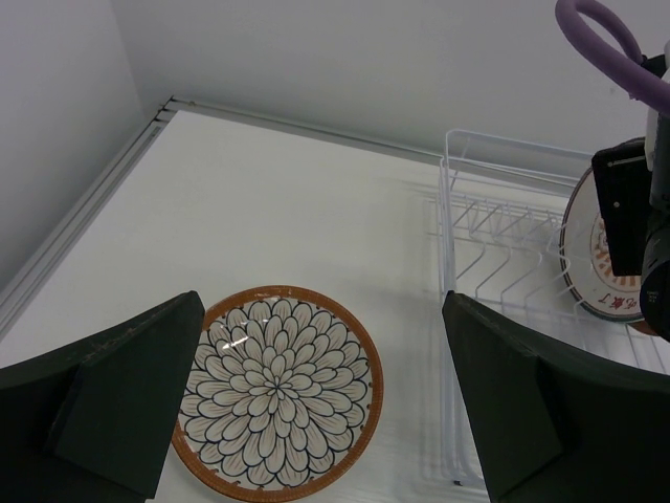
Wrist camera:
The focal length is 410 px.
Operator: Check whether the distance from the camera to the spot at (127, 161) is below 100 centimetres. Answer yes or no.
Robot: Yes
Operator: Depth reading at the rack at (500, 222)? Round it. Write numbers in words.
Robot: Sixty centimetres
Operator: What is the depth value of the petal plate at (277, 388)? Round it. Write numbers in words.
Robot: Forty-one centimetres
